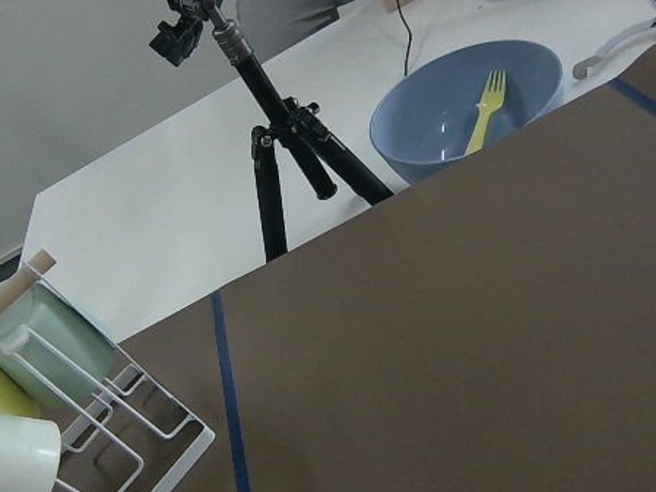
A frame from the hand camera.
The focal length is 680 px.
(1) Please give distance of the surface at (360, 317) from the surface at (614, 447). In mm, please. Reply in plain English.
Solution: In the real scene, the surface at (360, 317) and the surface at (614, 447) are separated by 207 mm, point to point.
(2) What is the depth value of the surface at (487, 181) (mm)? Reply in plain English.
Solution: Along the camera's viewing axis, the surface at (487, 181) is 570 mm out.
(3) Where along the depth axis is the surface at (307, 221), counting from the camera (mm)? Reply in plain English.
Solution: The camera sees the surface at (307, 221) at a depth of 781 mm.
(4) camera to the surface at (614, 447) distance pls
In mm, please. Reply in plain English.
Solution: The surface at (614, 447) sits 376 mm from the camera.
